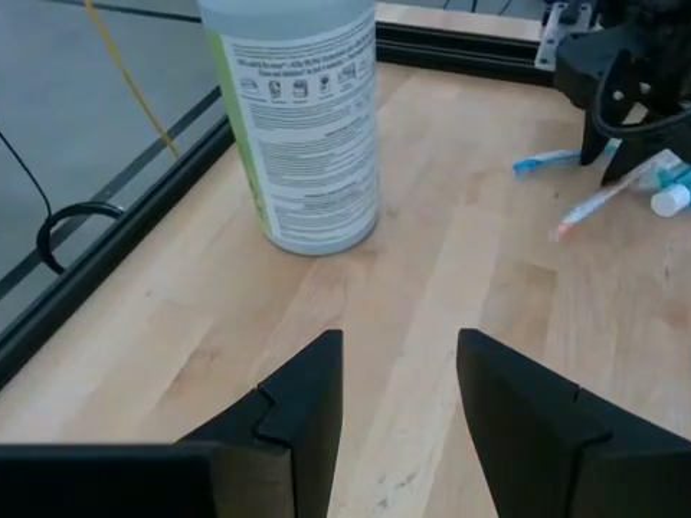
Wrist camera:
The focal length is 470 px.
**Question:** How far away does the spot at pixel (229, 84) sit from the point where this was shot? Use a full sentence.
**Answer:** The range from the camera to the spot at pixel (229, 84) is 29.4 centimeters.

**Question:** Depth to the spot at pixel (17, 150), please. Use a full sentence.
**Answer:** The depth of the spot at pixel (17, 150) is 200.6 centimeters.

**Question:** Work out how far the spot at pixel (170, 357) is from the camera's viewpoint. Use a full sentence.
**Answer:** The spot at pixel (170, 357) sits 34.1 centimeters from the camera.

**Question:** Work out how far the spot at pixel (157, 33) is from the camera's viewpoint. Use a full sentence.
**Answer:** The estimated depth of the spot at pixel (157, 33) from the camera is 268.9 centimeters.

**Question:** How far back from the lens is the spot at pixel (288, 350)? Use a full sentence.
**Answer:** The depth at the spot at pixel (288, 350) is 33.9 centimeters.

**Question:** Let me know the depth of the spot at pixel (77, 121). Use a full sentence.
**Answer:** The z-distance from the camera to the spot at pixel (77, 121) is 212.3 centimeters.

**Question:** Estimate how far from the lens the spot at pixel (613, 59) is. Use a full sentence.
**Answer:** The distance between the camera and the spot at pixel (613, 59) comes out to 33.6 centimeters.

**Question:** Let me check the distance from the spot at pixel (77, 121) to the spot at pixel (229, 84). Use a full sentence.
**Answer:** The real-world distance between the spot at pixel (77, 121) and the spot at pixel (229, 84) is approximately 221.5 centimeters.

